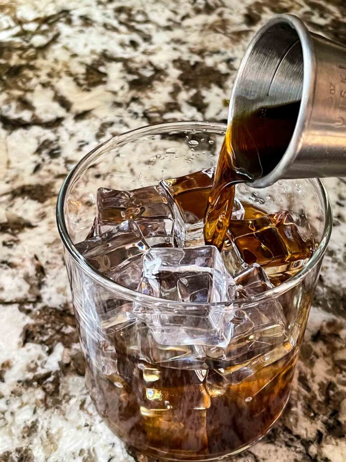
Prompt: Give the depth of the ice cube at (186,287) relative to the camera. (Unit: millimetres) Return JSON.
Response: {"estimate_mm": 274}

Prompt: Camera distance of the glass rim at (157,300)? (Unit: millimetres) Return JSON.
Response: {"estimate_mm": 252}

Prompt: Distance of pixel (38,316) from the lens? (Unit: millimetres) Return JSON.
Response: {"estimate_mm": 353}

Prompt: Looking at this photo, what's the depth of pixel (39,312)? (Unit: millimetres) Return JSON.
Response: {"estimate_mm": 354}

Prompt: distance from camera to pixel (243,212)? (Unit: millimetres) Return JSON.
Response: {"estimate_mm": 338}

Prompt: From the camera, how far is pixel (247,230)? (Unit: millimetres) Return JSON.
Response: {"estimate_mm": 321}

